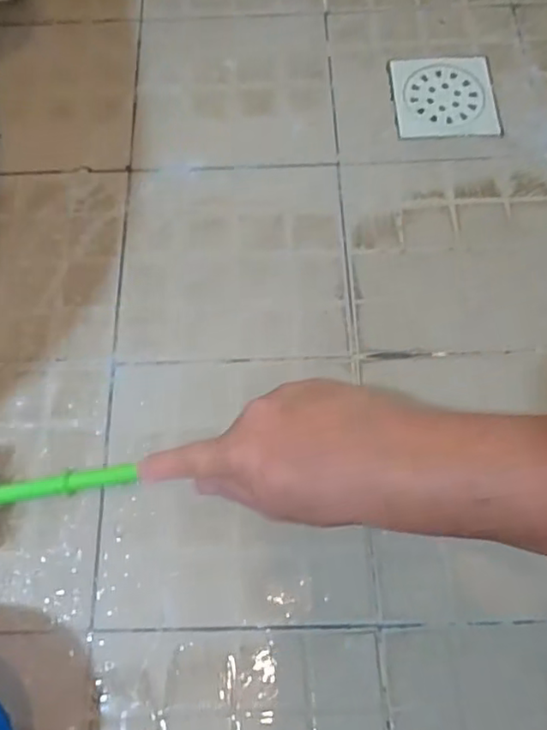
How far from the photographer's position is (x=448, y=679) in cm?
41.0

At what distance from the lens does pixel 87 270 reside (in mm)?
527

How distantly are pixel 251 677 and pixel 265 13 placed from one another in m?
0.644

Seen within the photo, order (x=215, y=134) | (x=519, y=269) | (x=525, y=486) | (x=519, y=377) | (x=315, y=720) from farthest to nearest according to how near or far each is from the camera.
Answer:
(x=215, y=134) → (x=519, y=269) → (x=519, y=377) → (x=315, y=720) → (x=525, y=486)

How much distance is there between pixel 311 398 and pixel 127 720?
26.1 cm

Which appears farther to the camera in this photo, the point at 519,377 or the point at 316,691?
the point at 519,377

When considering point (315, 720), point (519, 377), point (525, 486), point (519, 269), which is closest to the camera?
point (525, 486)

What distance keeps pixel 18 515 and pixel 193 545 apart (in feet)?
0.442

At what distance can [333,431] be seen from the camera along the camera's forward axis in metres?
0.305

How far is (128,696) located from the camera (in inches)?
16.04

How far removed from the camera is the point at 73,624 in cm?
42.4

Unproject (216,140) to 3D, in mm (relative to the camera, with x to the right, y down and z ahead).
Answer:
(-56, -219, 576)

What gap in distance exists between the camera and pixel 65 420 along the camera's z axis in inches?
18.75

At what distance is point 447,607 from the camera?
1.393ft

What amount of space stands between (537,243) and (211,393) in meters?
0.320

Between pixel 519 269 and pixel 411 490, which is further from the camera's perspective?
pixel 519 269

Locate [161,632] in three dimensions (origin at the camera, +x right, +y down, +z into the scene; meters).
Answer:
(-0.078, 0.186, 0.421)

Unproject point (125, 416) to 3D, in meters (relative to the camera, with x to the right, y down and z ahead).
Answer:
(-0.118, 0.041, 0.477)

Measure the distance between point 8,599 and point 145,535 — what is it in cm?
10.5

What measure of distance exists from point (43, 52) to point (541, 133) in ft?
1.718

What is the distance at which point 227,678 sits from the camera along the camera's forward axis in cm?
41.0

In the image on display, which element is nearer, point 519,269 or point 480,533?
point 480,533

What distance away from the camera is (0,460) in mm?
459
